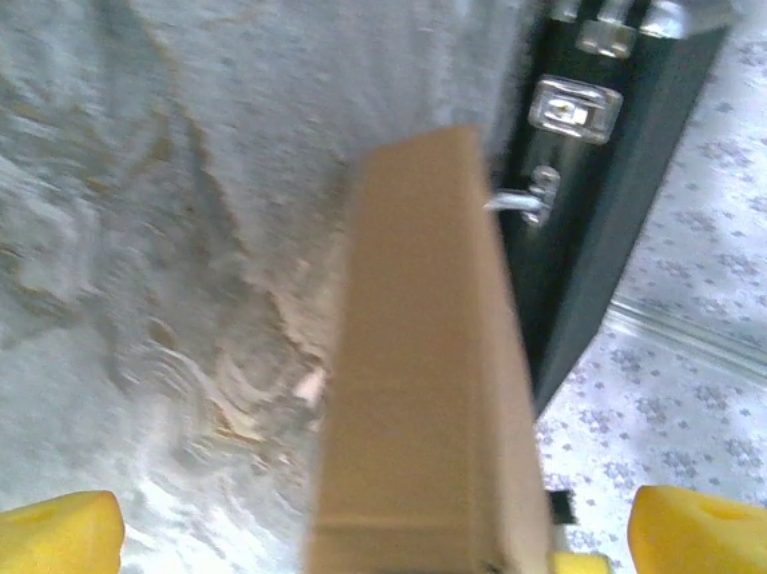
Question: How much should the hand move in the plane at right angles to the fingers to point right at the black case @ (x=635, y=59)? I need it in cm. Leave out the unit. Positive means right and down.
Answer: [12.4, -7.8]

Question: How deep is the black case relative to the fingertips, in the gripper's pointing direction? I need it in cm. Leave out the unit.
Answer: 20.7

